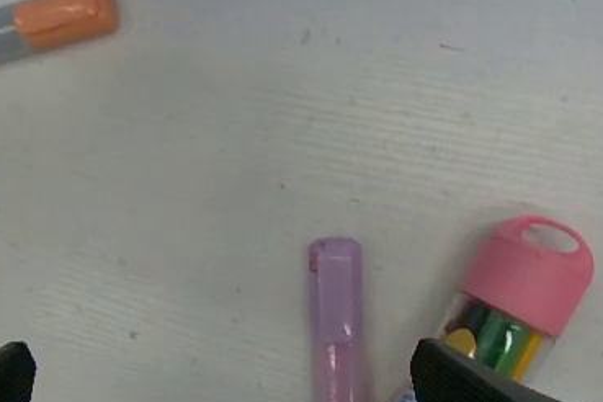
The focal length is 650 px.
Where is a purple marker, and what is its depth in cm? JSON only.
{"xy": [337, 309], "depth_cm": 27.9}
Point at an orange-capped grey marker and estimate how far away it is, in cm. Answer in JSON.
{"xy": [72, 15], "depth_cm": 28.9}
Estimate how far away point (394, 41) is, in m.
0.280
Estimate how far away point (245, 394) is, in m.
0.304
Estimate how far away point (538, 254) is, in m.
0.243
